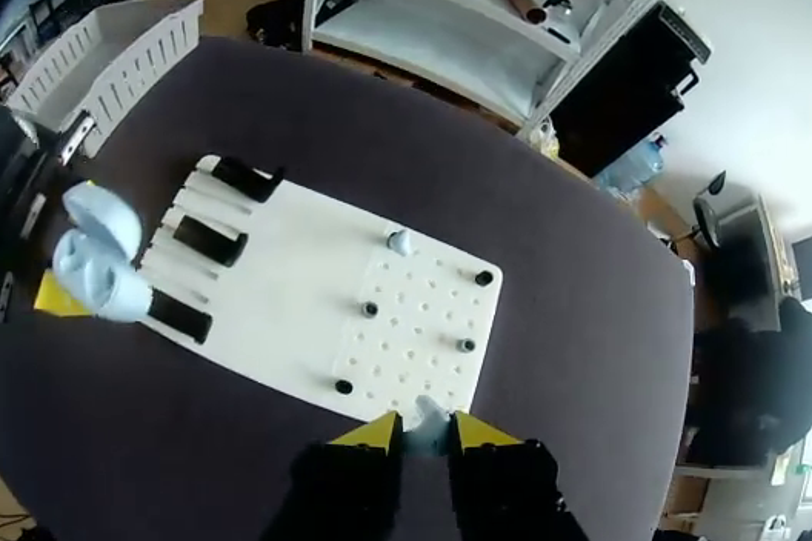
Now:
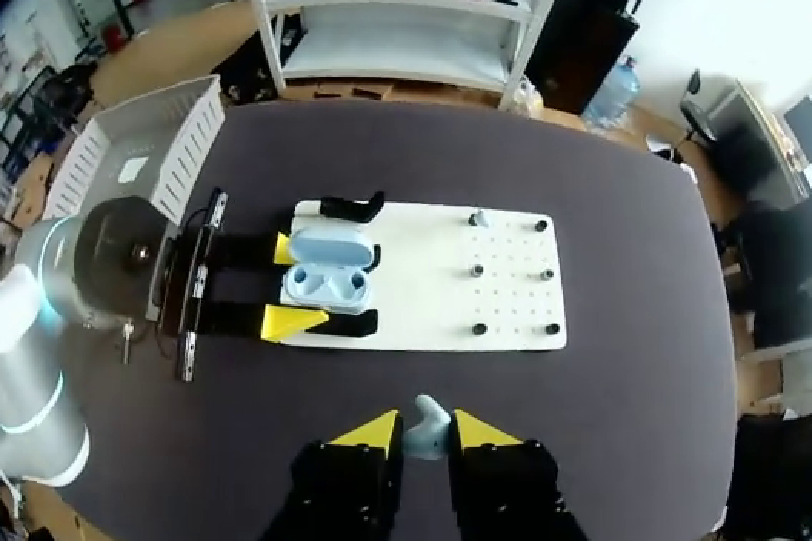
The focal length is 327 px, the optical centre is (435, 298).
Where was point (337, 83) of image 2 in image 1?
[361, 62]
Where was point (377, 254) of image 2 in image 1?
[240, 245]
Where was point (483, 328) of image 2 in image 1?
[349, 386]
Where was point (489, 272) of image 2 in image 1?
[387, 317]
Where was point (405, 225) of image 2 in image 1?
[303, 220]
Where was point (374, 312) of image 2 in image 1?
[207, 318]
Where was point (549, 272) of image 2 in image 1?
[470, 344]
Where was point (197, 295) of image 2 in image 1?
[25, 231]
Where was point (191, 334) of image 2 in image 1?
[9, 272]
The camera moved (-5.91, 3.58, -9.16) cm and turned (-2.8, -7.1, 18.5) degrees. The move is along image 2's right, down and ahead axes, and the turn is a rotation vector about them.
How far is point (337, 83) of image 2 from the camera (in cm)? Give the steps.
In image 1: (361, 62)
Lens distortion: too large to triangulate
Estimated depth ~ 129.9 cm
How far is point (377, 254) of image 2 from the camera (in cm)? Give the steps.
In image 1: (240, 245)
Lens distortion: too large to triangulate
Estimated depth ~ 28.7 cm
